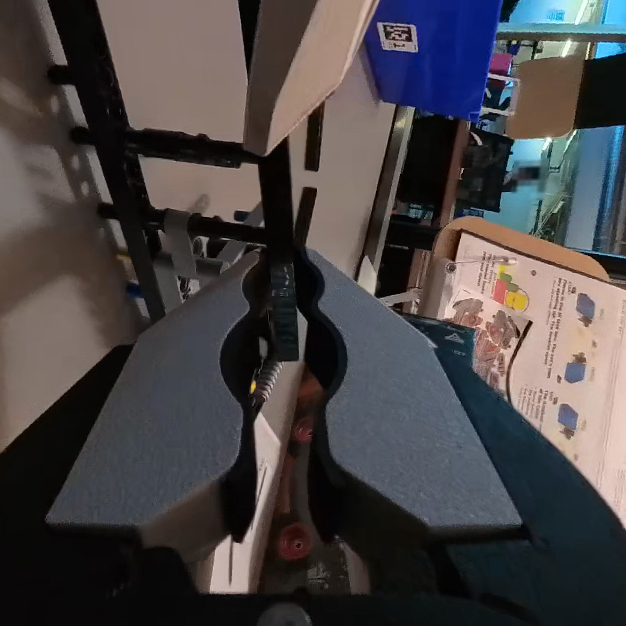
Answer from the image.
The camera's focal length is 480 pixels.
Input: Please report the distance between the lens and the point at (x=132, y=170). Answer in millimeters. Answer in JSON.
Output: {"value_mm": 127}
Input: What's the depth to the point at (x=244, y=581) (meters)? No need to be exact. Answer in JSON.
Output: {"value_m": 0.36}
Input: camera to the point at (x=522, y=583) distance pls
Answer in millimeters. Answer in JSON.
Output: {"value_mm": 61}
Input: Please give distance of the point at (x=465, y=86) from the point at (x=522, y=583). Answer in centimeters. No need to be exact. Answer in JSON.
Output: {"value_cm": 46}
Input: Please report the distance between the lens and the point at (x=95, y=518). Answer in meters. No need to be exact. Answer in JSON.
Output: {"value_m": 0.06}
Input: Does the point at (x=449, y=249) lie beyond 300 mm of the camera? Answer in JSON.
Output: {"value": true}
